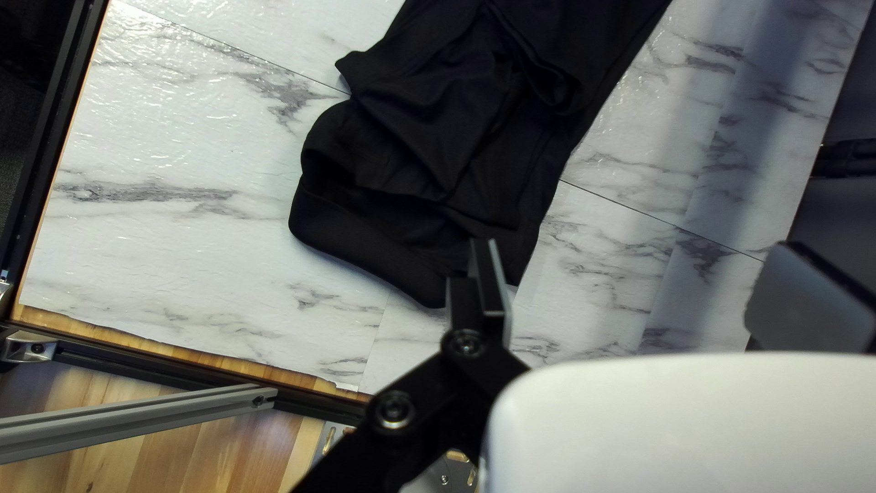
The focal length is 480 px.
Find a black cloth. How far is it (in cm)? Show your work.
Position in the image: (485, 79)
Endpoints: (355, 51), (564, 163)
Size in pixels = sqrt((564 - 355)^2 + (163 - 51)^2) = 237 px
Actual size: about 23.5 cm
Depth = focal length * actual size / size in pixels = 480 * 23.5 / 237 = 47.6 cm
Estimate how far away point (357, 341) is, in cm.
48.3
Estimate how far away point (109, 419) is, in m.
0.326
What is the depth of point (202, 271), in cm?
43.8
